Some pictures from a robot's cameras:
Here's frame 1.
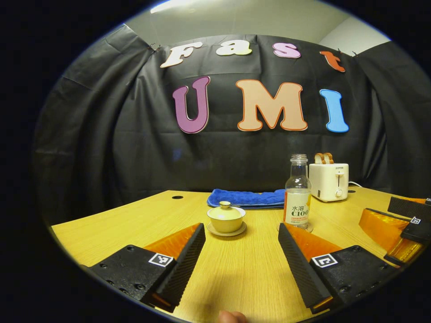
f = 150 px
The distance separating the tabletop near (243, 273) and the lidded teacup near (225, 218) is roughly 13.4 cm.
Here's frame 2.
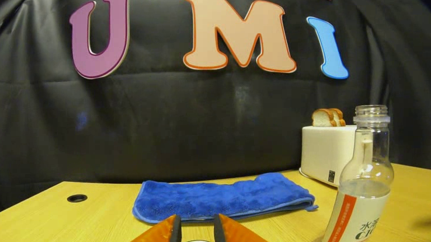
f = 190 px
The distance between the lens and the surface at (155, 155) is 45.8 cm.
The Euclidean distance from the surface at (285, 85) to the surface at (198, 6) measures 36.7 cm.
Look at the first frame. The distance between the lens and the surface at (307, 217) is 23.9 cm.
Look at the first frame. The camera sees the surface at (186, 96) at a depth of 70.5 cm.
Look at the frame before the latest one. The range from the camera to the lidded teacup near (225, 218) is 26.5 cm.
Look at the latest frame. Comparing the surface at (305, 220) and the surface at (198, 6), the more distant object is the surface at (198, 6).
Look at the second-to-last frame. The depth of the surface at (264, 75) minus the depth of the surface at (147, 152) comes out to -15.8 cm.
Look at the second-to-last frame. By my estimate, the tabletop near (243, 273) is 14.5 cm from the camera.
